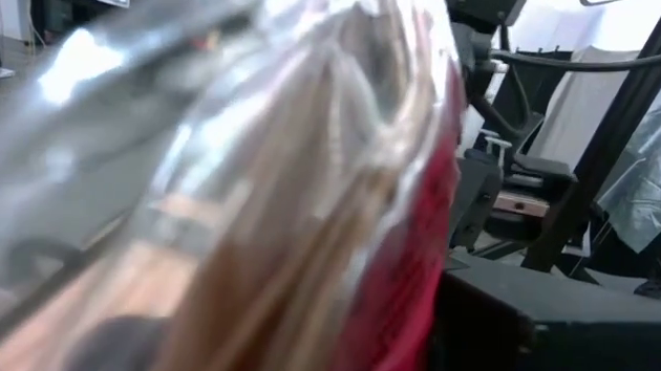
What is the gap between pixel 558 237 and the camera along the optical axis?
1.940 feet

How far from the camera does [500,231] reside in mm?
232

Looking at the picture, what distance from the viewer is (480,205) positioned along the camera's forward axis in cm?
21.6

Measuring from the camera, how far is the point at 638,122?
0.53 metres

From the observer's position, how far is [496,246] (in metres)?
0.23

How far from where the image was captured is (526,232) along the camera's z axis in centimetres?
23.4

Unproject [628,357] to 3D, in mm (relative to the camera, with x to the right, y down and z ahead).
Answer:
(31, 18, 34)

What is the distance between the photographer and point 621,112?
0.53 meters

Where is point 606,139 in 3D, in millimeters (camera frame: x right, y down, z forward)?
(448, -74, 541)

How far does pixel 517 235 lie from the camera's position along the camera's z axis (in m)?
0.23

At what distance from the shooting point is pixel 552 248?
23.65 inches
